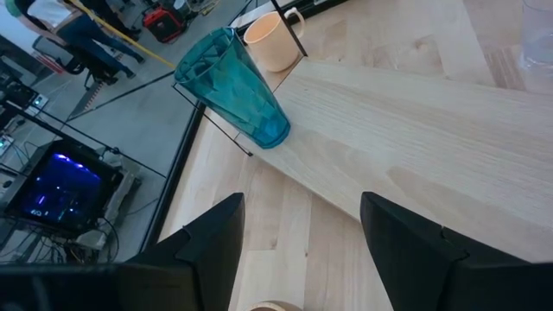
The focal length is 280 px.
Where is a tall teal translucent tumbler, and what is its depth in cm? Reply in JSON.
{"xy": [218, 73], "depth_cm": 29.8}
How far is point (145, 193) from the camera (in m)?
2.077
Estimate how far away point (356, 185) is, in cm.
30.6
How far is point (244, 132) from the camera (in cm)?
38.7
